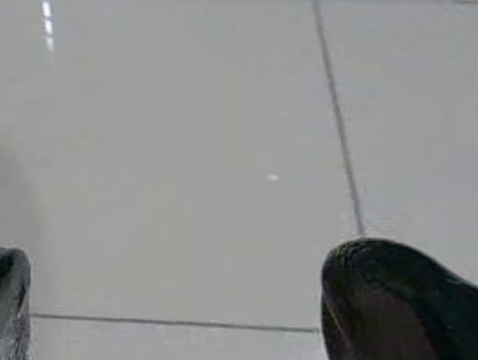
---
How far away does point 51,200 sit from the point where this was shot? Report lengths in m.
0.717
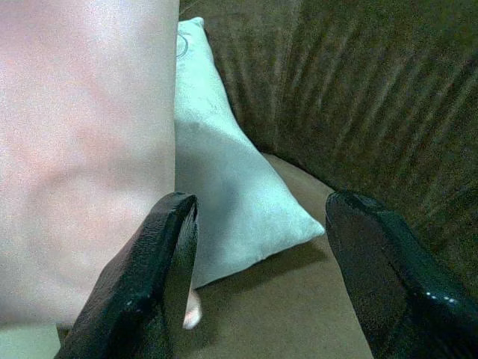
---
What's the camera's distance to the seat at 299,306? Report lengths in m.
0.414
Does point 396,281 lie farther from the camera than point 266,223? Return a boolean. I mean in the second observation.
false
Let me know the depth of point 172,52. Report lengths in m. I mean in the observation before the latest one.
0.915
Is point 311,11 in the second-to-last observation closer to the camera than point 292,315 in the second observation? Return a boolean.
false
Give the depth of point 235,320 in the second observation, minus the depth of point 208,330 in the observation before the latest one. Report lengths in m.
-0.239
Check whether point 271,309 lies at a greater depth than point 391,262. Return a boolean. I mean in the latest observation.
true
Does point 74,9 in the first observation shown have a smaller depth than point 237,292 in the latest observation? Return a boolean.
false
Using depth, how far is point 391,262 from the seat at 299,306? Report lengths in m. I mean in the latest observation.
0.386
